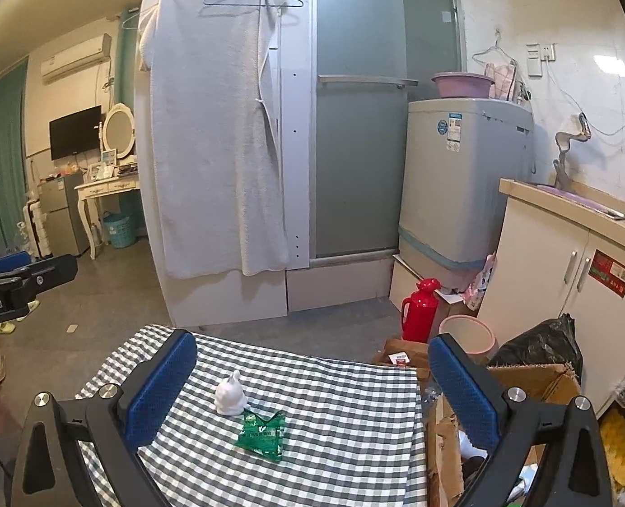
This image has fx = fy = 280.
which is nearer, the green packet located at (262,434) or the point at (165,45) -> The green packet located at (262,434).
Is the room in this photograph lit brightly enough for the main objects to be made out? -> Yes, the room is lit well enough for the main objects to be seen clearly.
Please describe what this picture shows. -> The picture shows a robot gripper with blue pads above a black-and-white checked cloth holding a small white object and a green packet, in a room with a hanging grey towel, a washing machine, a red flask-like container and a cabinet with a tap.
Say the depth of the point at (194,377). Report lengths in cm. Roughly is fine. Write numbers in words. -> Forty-three centimetres.
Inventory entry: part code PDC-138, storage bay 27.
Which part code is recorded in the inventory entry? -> The recorded part code is PDC-138.
